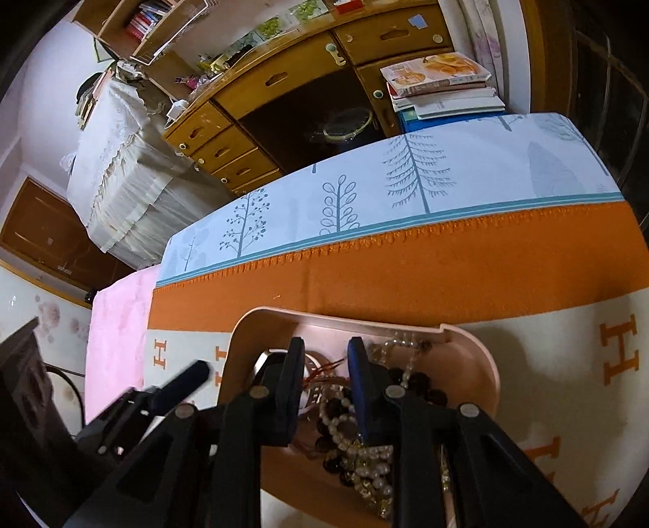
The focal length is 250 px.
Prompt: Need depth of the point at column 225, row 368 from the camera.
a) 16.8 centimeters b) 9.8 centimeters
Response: a

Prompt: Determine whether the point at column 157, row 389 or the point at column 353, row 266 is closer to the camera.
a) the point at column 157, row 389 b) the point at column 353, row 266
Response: a

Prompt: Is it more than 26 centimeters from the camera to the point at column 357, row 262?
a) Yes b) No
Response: b

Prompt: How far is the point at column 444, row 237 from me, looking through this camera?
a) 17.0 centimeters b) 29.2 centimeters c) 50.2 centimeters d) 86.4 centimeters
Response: a

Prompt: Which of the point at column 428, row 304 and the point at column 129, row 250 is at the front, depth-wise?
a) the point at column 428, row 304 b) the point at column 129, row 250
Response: a

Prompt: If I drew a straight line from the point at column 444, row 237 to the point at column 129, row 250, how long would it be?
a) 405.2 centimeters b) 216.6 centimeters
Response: b

